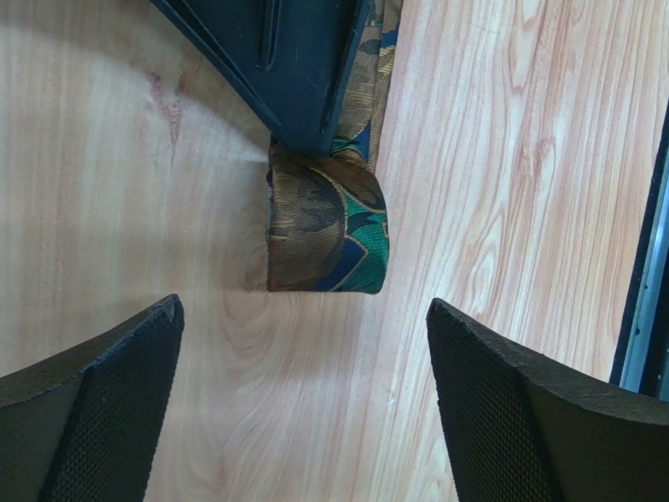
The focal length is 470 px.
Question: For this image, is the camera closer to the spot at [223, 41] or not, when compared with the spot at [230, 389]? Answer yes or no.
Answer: yes

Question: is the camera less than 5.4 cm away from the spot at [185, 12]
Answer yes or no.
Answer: no

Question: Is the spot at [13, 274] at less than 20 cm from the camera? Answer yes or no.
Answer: yes

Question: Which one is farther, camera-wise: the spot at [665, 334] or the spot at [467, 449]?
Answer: the spot at [665, 334]

